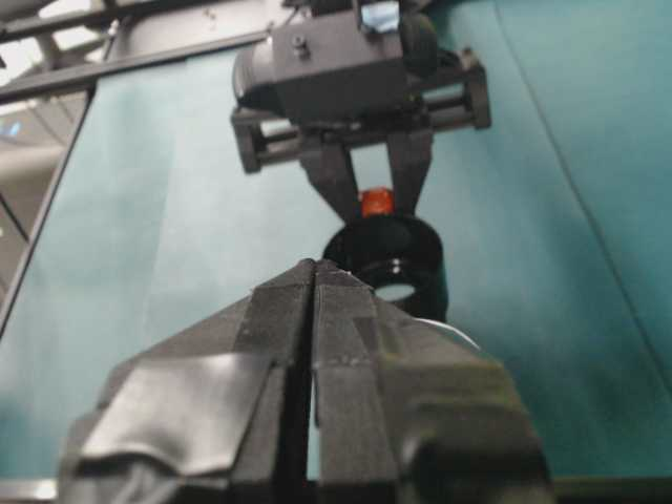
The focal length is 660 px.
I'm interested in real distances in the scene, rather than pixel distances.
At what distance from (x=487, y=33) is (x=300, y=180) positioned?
0.925 feet

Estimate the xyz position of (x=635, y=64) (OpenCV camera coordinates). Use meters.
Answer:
(0.264, -0.202, 0.599)

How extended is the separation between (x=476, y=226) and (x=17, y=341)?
1.192ft

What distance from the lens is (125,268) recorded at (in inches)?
21.24

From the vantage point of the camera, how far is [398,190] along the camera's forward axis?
390mm

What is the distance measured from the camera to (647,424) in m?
0.361

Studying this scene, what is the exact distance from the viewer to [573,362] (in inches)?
15.60

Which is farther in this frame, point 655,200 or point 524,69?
point 524,69

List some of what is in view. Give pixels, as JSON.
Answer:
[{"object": "holder", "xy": [389, 257]}]

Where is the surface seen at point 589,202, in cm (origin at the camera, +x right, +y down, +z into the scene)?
(17.9, -6.0, 48.8)

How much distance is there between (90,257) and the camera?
0.559 metres

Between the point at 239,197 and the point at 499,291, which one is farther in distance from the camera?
the point at 239,197

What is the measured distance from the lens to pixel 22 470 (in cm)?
42.0

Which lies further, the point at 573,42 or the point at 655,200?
the point at 573,42

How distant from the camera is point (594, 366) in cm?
39.1

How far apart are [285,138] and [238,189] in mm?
217

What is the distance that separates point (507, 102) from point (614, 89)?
9.4 centimetres

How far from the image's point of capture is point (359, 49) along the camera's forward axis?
29.4 cm
